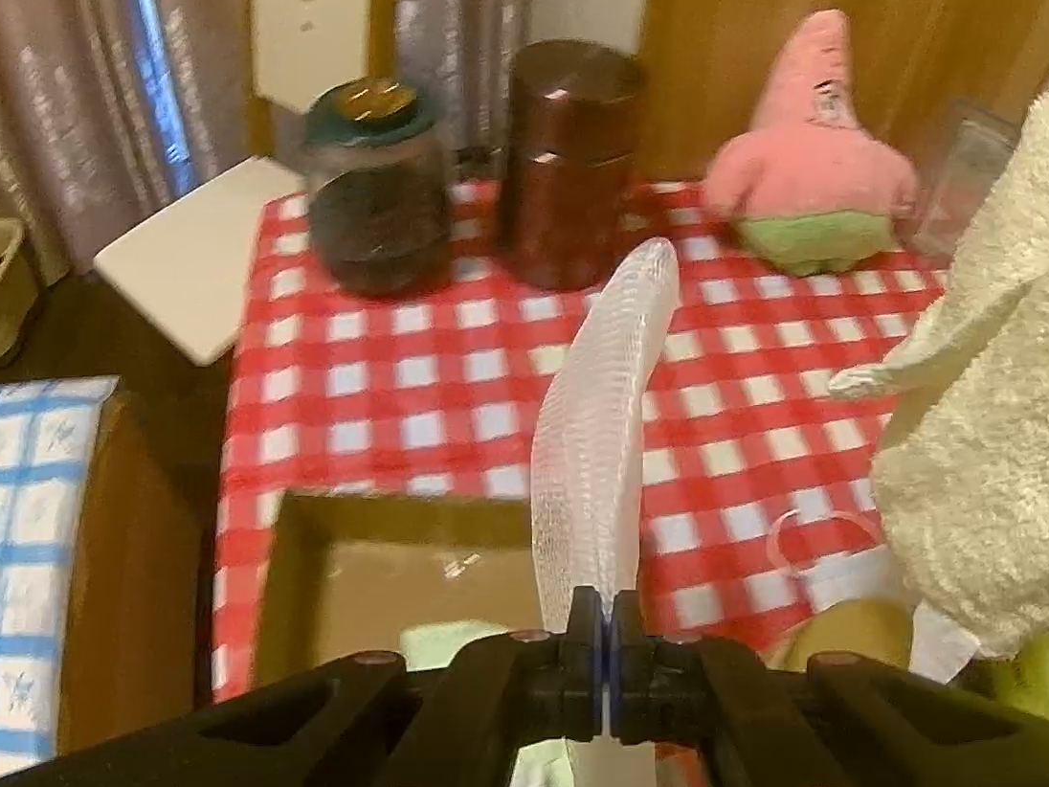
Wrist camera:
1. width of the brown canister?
0.097 metres
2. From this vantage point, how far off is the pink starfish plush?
0.578 metres
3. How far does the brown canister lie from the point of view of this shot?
0.470 metres
